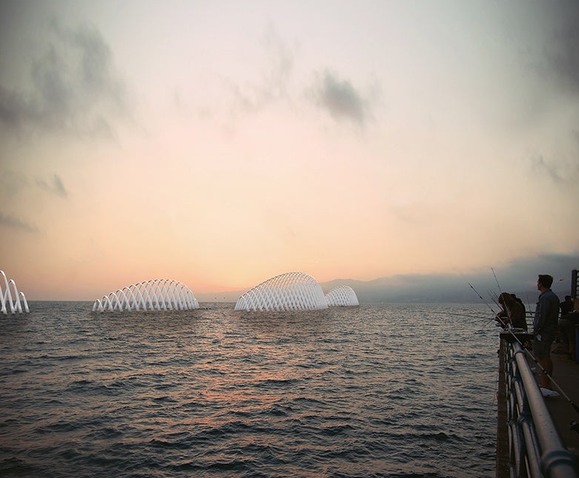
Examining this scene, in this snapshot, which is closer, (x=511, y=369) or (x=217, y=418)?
(x=511, y=369)

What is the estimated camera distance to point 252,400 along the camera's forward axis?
16.3 m

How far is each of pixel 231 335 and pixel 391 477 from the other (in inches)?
1360

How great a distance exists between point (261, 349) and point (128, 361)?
10321 millimetres

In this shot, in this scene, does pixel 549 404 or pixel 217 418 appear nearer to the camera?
pixel 549 404

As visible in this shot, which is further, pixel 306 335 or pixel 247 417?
pixel 306 335

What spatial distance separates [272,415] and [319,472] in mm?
4735

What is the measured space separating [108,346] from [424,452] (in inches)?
1140

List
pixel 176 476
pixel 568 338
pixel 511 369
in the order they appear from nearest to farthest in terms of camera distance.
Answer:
pixel 511 369
pixel 176 476
pixel 568 338

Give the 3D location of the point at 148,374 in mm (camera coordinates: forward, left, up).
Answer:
(21317, 7690, -7443)

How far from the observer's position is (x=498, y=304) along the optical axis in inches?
559

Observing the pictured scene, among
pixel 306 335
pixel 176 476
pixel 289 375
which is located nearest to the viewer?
pixel 176 476

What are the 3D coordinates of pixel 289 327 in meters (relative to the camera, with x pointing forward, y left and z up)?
(52.43, 0.05, -12.02)

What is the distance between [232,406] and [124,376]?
27.4 ft

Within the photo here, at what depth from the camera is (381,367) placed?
932 inches

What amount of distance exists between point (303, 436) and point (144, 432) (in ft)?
16.7

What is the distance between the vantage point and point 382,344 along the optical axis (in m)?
35.7

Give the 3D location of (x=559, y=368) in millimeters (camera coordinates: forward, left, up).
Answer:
(9346, -6478, -3127)

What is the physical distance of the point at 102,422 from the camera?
1352cm

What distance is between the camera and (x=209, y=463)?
10.4 metres

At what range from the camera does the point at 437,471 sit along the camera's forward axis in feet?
33.1

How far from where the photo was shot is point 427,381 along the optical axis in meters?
20.3

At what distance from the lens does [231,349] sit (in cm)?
3151
